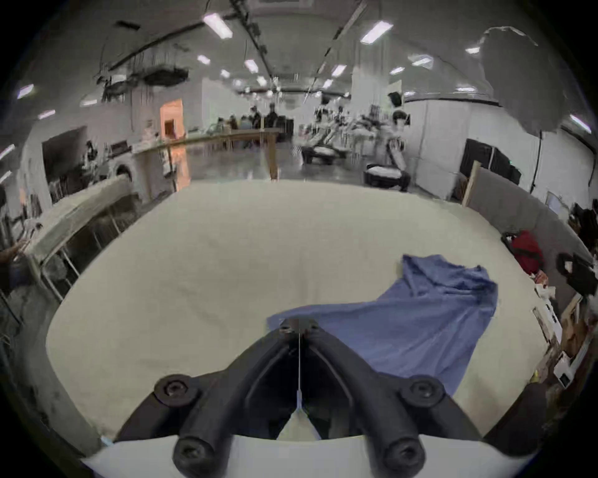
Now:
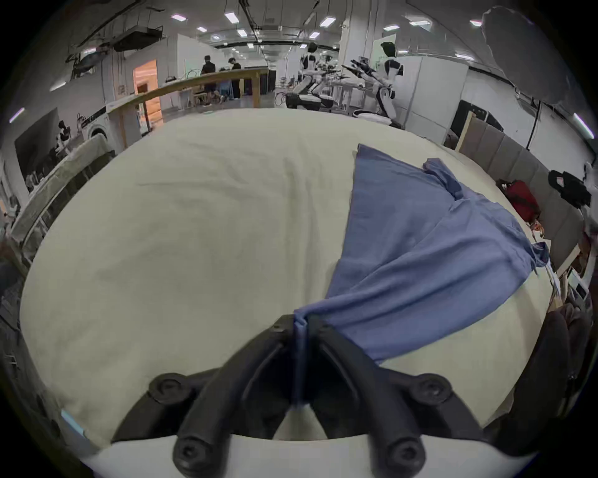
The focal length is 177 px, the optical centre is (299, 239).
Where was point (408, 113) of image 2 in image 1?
[418, 161]
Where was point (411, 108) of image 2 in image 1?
[420, 154]
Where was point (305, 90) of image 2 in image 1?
[320, 142]
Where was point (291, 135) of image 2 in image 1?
[298, 236]
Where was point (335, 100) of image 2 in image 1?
[349, 150]
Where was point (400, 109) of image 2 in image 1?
[410, 158]
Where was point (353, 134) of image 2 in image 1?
[356, 223]
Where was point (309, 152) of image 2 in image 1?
[310, 264]
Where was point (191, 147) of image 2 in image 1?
[209, 242]
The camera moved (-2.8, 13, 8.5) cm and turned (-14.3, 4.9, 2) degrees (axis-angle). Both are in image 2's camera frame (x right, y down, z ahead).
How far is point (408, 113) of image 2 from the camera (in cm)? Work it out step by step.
Same point in image 1: (418, 161)
Lens distortion: too large to triangulate
Depth by eye ~ 227.8 cm
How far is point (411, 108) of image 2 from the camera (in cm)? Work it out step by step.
Same point in image 1: (420, 154)
Lens distortion: too large to triangulate
Depth by eye ~ 217.0 cm
